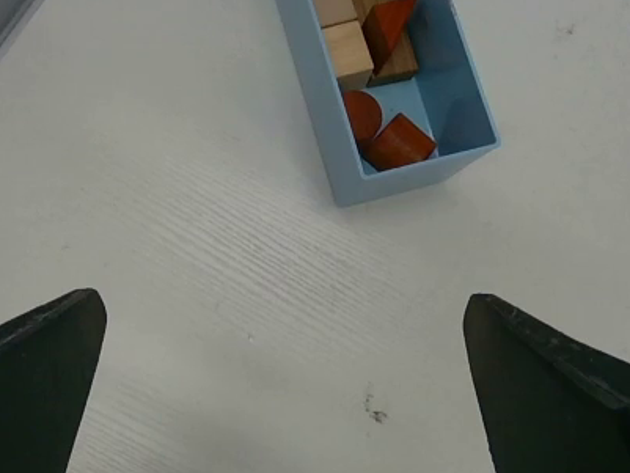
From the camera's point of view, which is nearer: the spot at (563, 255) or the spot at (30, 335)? Between the spot at (563, 255) and the spot at (30, 335), the one closer to the camera is the spot at (30, 335).
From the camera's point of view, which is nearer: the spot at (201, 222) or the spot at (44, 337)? Between the spot at (201, 222) and the spot at (44, 337), the one closer to the camera is the spot at (44, 337).
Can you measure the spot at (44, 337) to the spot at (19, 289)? The real-world distance between the spot at (44, 337) and the spot at (19, 289) is approximately 23.4cm.
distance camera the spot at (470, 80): The camera's distance to the spot at (470, 80) comes out to 31.3cm.
